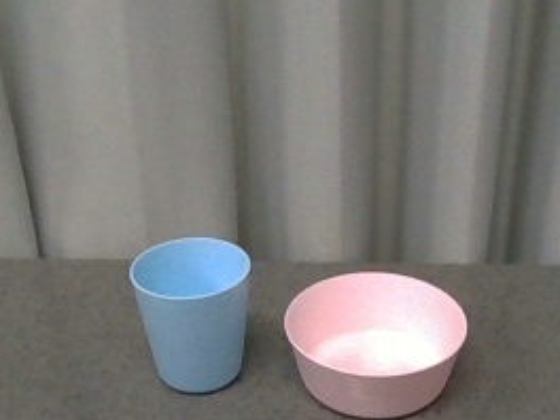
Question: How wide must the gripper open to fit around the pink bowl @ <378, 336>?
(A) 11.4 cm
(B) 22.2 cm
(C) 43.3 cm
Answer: (A)

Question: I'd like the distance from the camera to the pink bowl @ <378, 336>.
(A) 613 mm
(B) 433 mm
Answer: (A)

